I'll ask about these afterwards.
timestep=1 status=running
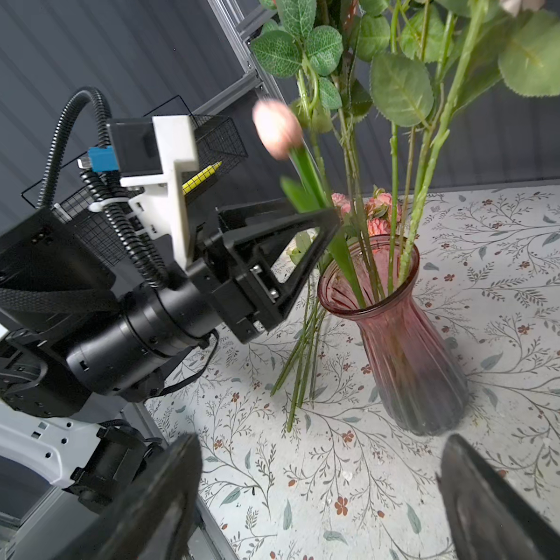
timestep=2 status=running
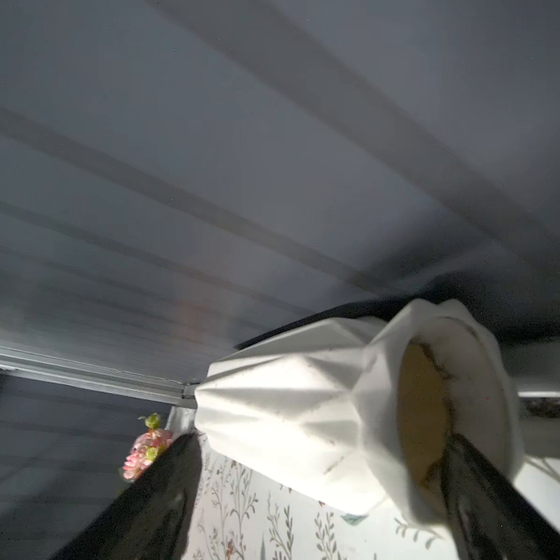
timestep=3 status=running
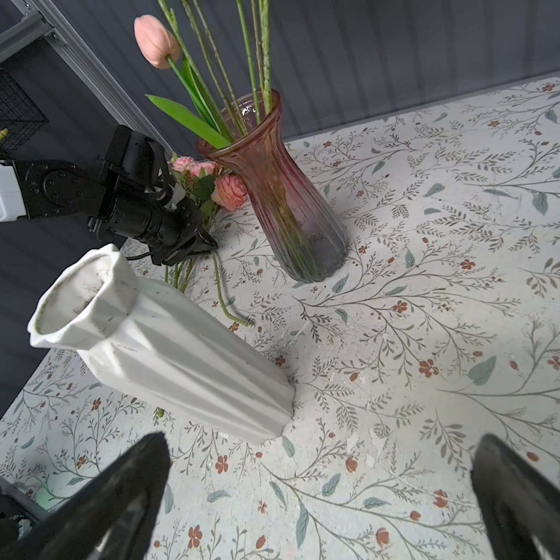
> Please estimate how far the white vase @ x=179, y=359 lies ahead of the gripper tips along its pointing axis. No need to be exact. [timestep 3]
about 117 millimeters
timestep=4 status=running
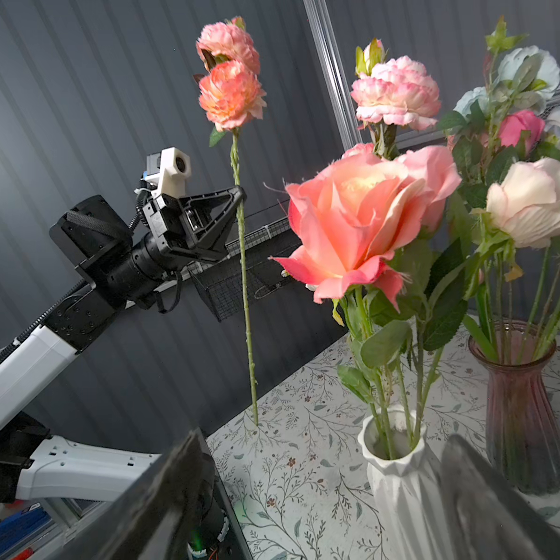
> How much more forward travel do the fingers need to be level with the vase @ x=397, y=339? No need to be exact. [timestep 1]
about 176 millimeters
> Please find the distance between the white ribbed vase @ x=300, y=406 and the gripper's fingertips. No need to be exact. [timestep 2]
about 21 millimeters
